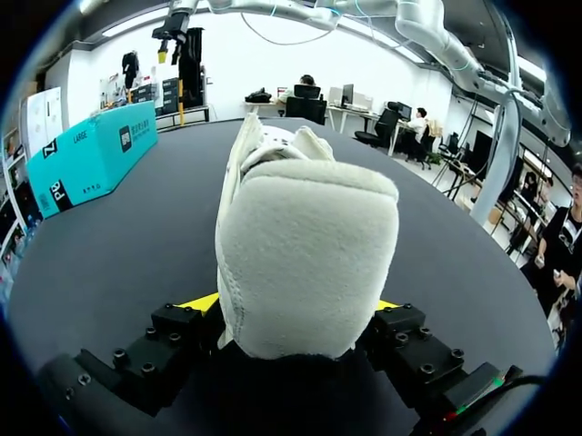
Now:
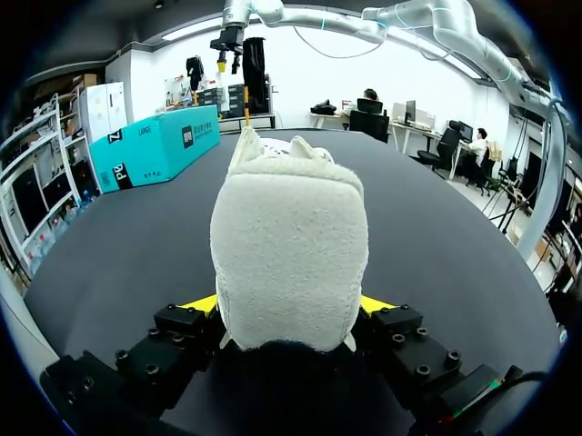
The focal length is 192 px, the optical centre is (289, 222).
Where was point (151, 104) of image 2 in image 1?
[86, 109]
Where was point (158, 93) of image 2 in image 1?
[93, 95]
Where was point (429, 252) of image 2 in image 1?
[404, 237]
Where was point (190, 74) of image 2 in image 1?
[125, 71]
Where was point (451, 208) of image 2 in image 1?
[410, 189]
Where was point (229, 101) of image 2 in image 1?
[163, 96]
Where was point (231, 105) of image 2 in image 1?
[165, 101]
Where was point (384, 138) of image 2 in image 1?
[321, 122]
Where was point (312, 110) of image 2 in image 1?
[246, 99]
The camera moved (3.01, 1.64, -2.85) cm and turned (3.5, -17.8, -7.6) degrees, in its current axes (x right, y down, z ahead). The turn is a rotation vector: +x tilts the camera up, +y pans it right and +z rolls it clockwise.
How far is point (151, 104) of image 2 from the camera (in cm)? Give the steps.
Same point in image 1: (86, 109)
Lens distortion: too large to triangulate
Estimated depth ≈ 227.3 cm
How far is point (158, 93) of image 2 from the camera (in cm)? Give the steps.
Same point in image 1: (93, 95)
Lens distortion: too large to triangulate
Estimated depth ≈ 226.6 cm
